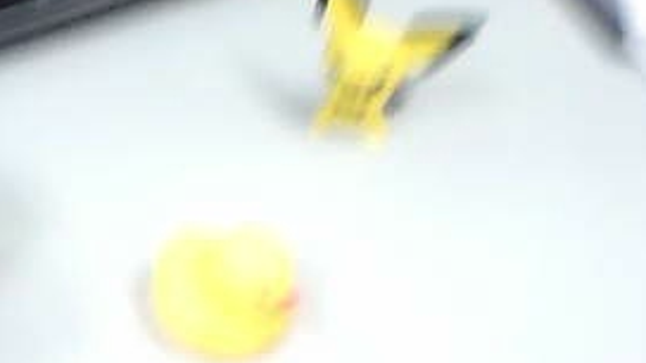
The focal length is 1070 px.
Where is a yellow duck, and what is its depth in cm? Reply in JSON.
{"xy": [219, 283], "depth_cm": 33.9}
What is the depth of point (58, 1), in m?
0.459
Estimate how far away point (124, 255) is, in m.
0.380
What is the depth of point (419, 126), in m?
0.449
